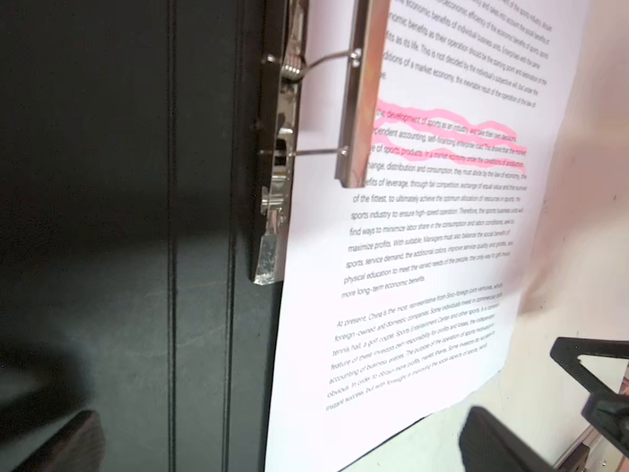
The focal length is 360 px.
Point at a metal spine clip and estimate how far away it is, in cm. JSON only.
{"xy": [284, 66], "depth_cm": 10.9}
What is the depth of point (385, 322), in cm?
18.0
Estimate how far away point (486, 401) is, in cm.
27.8
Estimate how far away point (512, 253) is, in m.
0.24
